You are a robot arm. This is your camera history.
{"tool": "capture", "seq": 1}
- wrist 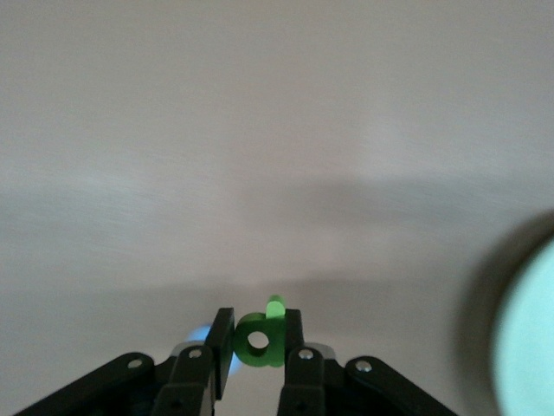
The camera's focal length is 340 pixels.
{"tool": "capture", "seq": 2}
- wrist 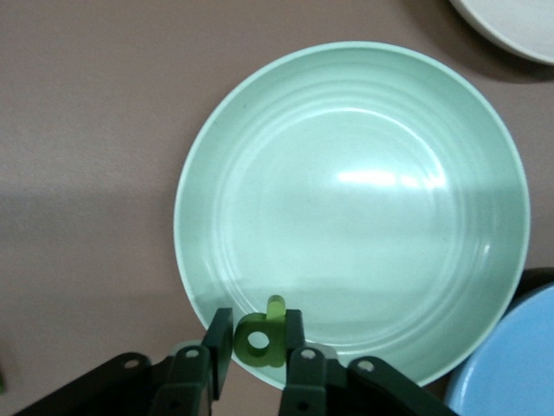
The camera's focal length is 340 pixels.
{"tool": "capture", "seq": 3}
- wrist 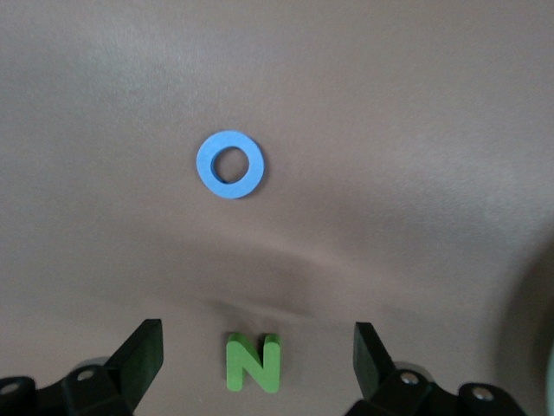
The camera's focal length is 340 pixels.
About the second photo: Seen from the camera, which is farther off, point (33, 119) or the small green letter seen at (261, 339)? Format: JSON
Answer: {"answer": "point (33, 119)"}
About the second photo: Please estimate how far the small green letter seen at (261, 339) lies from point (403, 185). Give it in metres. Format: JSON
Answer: {"answer_m": 0.118}
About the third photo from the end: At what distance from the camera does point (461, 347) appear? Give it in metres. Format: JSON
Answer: {"answer_m": 0.226}
